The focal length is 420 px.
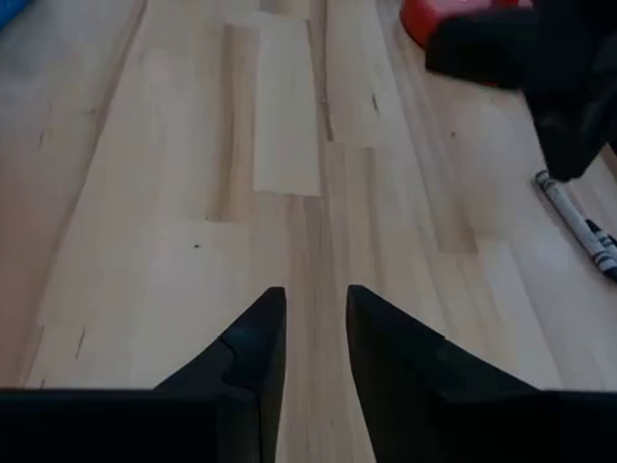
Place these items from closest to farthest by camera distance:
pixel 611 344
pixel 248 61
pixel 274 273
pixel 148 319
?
pixel 148 319
pixel 274 273
pixel 611 344
pixel 248 61

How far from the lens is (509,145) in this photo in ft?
1.077

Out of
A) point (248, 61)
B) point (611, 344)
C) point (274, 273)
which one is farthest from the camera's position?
point (248, 61)

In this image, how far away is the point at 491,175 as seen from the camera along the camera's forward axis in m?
0.303

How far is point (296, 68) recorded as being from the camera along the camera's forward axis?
1.064 ft

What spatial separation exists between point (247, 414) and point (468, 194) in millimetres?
264

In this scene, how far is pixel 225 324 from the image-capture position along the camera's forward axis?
0.193 meters

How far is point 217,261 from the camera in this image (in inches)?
8.33

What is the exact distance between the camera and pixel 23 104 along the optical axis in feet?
0.789

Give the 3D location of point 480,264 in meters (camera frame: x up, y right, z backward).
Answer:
(-0.019, 0.100, -0.253)

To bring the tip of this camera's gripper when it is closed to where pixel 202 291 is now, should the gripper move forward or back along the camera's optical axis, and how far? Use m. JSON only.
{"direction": "forward", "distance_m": 0.091}

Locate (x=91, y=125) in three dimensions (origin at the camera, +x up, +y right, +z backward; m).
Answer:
(0.065, -0.132, -0.244)

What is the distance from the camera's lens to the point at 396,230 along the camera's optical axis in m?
0.253

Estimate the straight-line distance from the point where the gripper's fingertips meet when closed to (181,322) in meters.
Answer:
0.102

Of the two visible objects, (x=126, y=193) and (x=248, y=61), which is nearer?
(x=126, y=193)

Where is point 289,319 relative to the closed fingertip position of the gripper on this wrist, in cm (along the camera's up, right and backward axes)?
(-2.4, -1.1, -9.3)

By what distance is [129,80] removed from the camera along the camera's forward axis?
0.899 feet

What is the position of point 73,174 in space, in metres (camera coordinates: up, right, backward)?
(0.032, -0.130, -0.221)

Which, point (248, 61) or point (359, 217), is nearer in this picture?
point (359, 217)

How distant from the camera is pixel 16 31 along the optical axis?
0.906 feet

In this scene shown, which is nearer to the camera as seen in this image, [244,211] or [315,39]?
[244,211]

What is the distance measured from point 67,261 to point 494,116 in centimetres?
32.5

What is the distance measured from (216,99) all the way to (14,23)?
0.158m

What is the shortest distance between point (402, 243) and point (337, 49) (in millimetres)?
194

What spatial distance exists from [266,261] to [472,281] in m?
0.118

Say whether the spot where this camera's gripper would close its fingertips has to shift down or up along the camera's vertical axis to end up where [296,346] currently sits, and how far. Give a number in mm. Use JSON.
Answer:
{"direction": "down", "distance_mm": 35}

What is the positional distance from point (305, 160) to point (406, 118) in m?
0.098
